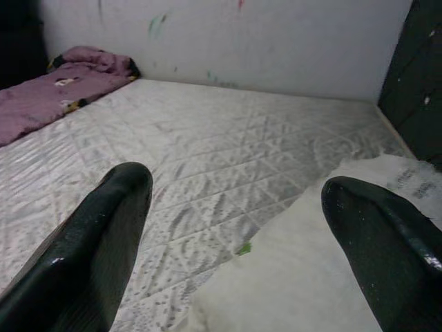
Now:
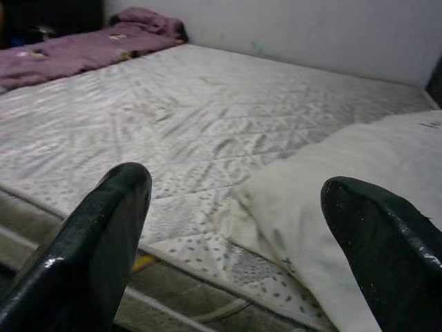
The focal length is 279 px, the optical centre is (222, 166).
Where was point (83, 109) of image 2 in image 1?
[23, 192]
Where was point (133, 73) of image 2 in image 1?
[81, 128]
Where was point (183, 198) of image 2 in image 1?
[137, 307]
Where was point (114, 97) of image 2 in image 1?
[59, 168]
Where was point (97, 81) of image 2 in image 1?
[40, 147]
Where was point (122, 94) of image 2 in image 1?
[68, 162]
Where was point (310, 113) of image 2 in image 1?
[269, 154]
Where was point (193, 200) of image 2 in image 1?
[148, 309]
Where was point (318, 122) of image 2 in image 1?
[278, 166]
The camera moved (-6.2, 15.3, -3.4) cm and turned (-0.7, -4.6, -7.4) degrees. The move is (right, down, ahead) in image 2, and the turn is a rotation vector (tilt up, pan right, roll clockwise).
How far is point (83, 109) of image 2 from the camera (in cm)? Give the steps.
In image 1: (23, 192)
Lens distortion: small
Corrected for the turn = (23, 192) rotated by (0.7, 4.6, 7.4) degrees = (54, 164)
Shift in y = 164 - 109 = 55 px
Pixels from centre = 164 - 166 = -2 px
Depth = (focal length * move down - pixels from centre * move ahead) / shift = (279 * 15.3 - (-2) * (-3.4)) / 55 = (4268.7 - 6.8) / 55 = 4261.9 / 55 = 77.5 cm
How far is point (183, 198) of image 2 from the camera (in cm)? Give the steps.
In image 1: (137, 307)
Lens distortion: small
Corrected for the turn = (137, 307) rotated by (0.7, 4.6, 7.4) degrees = (145, 289)
Shift in y = 289 - 198 = 91 px
Pixels from centre = 289 - 166 = 123 px
Depth = (focal length * move down - pixels from centre * move ahead) / shift = (279 * 15.3 - 123 * (-3.4)) / 91 = (4268.7 - (-418.2)) / 91 = 4686.9 / 91 = 51.5 cm
